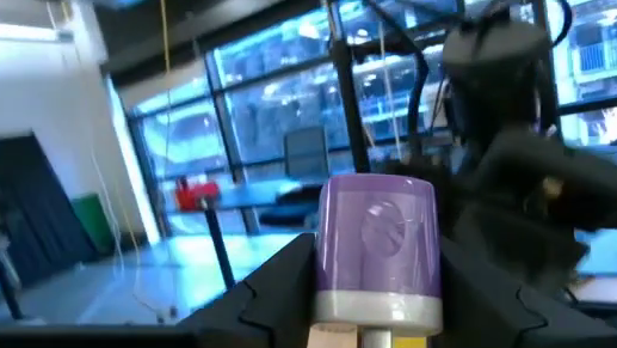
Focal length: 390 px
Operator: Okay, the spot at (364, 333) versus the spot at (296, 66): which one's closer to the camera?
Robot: The spot at (364, 333)
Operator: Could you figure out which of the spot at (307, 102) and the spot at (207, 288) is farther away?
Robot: The spot at (307, 102)
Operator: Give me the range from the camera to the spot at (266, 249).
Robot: About 3.76 m
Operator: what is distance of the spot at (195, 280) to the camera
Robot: About 3.42 m
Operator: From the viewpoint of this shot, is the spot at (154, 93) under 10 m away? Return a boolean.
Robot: True
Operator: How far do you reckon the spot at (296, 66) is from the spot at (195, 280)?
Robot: About 2.13 m
